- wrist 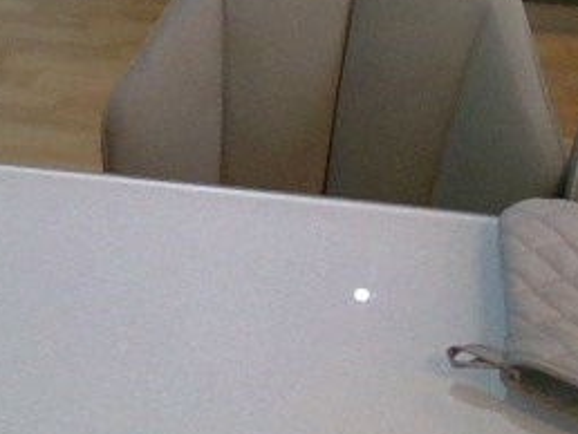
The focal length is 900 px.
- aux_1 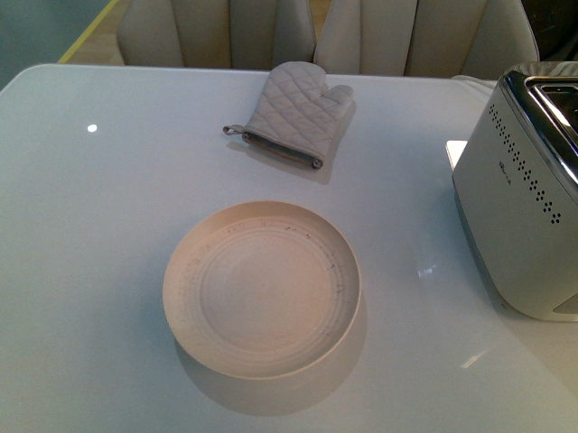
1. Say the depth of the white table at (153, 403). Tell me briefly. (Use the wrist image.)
Looks like 57.3 cm.
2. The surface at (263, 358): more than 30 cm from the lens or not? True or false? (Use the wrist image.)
true
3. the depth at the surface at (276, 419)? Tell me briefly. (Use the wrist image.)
It's 57.1 cm away.
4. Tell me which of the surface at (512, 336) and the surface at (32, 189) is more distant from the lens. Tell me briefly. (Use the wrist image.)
The surface at (32, 189) is the more distant one.
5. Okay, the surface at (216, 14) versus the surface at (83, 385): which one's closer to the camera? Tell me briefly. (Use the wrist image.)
It looks like the surface at (83, 385) is nearer.
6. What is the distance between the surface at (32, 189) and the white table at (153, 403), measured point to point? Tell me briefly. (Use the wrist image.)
Around 30.9 cm, point to point.
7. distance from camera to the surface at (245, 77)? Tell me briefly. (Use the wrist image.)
Roughly 89.7 cm.
